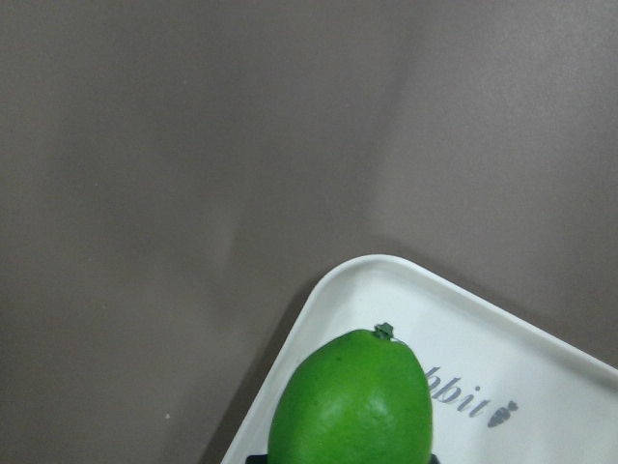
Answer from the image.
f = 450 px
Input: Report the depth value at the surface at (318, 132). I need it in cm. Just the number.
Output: 21.3
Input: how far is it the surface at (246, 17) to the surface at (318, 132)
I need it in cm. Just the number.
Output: 6.2
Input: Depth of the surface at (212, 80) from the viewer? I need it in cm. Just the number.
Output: 20.9
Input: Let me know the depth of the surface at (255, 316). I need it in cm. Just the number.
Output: 21.6
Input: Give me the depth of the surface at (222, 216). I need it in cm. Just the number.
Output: 21.3
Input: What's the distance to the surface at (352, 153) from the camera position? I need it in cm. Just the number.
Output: 21.4
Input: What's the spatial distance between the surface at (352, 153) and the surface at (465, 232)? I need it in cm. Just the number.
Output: 6.7
